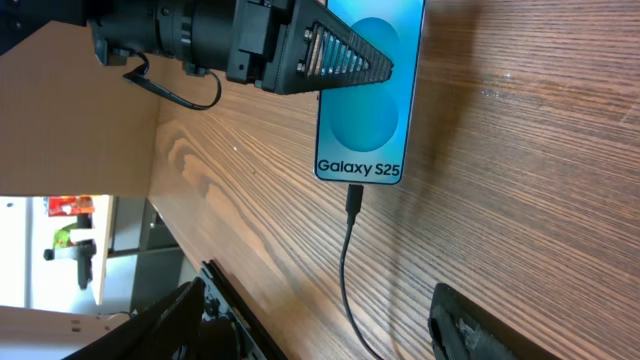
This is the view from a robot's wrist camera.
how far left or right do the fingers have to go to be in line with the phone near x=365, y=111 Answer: That's 34 millimeters to the right.
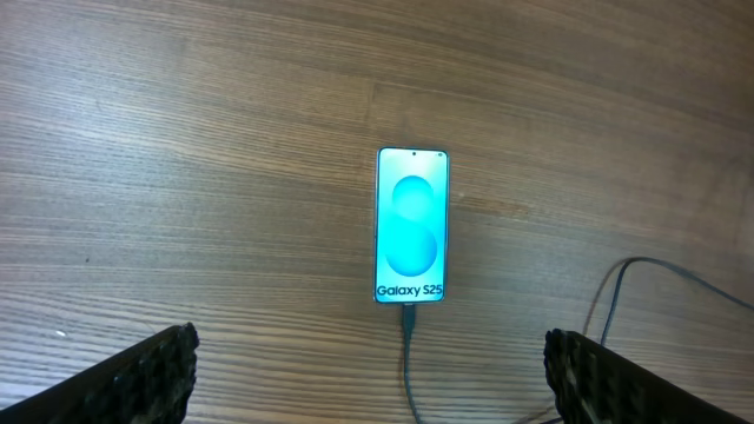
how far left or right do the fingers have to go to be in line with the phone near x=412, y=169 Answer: That's 33 millimeters to the right.
